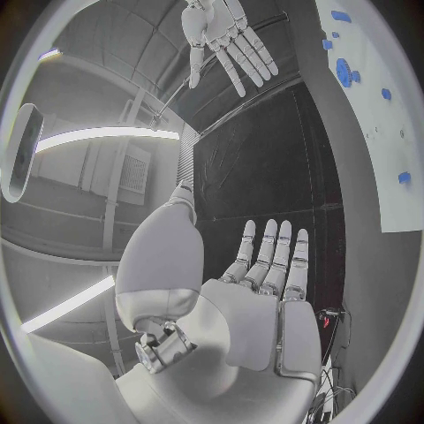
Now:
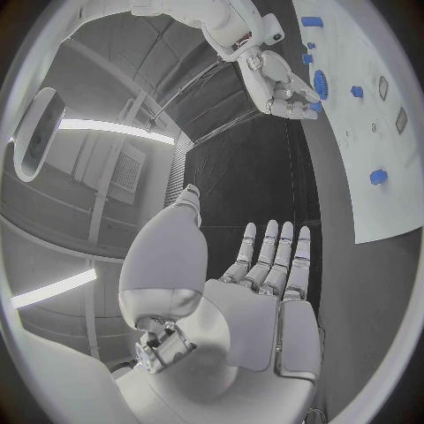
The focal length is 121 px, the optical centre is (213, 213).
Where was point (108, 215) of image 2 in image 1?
[119, 219]
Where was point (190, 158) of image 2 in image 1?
[198, 151]
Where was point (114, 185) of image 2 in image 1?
[123, 189]
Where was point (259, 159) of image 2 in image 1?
[271, 144]
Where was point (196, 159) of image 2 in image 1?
[204, 151]
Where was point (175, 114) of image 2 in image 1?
[178, 108]
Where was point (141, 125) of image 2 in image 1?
[144, 125]
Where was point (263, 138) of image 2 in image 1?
[274, 121]
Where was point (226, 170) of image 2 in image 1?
[238, 158]
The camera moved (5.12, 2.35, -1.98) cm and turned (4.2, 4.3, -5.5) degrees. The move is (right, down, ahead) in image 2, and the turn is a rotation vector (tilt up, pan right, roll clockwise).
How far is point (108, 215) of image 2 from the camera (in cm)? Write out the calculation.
Match in image 1: (119, 219)
Lens distortion: too large to triangulate
Depth by eye ≈ 161.4 cm
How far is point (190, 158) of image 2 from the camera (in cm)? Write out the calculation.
Match in image 1: (198, 151)
Lens distortion: too large to triangulate
Depth by eye ≈ 144.5 cm
